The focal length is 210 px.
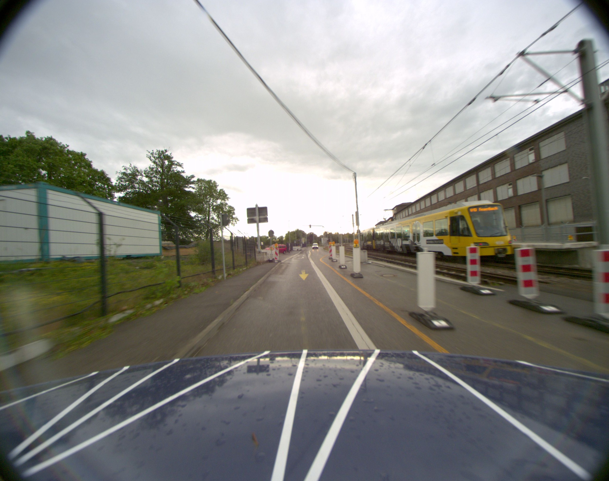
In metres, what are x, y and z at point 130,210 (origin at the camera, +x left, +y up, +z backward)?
(9.23, 1.70, -11.27)

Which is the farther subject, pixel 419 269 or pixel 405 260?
pixel 405 260

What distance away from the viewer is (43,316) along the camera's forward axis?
390cm

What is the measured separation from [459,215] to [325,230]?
46.4 meters

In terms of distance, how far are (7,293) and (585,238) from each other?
21.7 meters

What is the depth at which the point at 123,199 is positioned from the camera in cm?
4480

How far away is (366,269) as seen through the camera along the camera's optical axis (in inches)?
480

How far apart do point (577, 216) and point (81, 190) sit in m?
71.0

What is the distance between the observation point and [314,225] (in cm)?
5937

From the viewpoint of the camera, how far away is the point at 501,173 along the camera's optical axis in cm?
3912

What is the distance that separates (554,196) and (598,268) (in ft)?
137

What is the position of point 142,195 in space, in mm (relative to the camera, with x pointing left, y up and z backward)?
(38050, 11111, -49991)

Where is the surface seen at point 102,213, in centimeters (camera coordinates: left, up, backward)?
(923, 133, -972)

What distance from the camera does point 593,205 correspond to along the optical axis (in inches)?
252

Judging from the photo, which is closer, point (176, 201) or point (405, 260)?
point (405, 260)

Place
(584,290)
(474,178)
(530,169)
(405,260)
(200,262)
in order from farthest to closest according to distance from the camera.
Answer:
(474,178)
(530,169)
(405,260)
(200,262)
(584,290)

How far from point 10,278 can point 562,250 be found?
20.7 m

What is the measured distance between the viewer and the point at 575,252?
33.5 ft

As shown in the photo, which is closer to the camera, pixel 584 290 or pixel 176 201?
pixel 584 290

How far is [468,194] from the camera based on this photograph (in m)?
48.3

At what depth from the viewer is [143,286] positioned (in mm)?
6302

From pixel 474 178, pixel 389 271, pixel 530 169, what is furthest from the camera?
pixel 474 178

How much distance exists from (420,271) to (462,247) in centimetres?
1158
